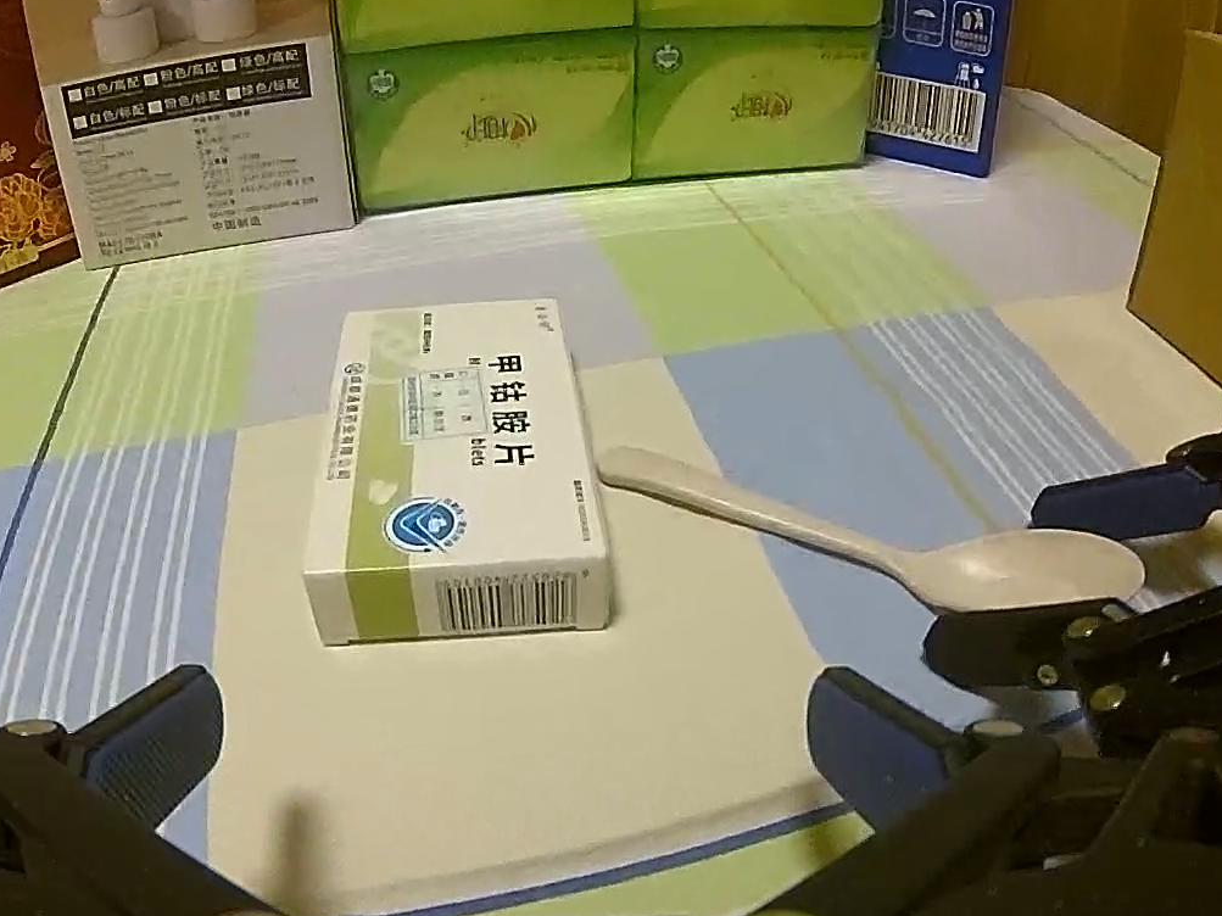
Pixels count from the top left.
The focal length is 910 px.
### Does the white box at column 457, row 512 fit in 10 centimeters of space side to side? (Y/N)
Y.

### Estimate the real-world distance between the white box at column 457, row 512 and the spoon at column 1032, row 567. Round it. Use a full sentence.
The estimated distance from the spoon at column 1032, row 567 to the white box at column 457, row 512 is 14 centimeters.

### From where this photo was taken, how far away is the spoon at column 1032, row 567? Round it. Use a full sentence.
The depth of the spoon at column 1032, row 567 is 20 centimeters.

